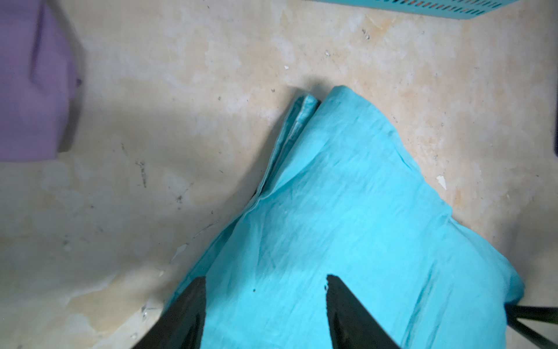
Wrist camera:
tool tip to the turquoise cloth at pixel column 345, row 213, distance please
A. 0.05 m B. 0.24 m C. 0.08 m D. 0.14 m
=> C
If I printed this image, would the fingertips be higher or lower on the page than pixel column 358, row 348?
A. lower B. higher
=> B
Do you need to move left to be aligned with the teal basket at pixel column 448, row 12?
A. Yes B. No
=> B
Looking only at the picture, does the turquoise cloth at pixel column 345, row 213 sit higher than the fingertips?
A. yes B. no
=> A
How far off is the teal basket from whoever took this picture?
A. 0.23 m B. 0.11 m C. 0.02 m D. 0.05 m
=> A
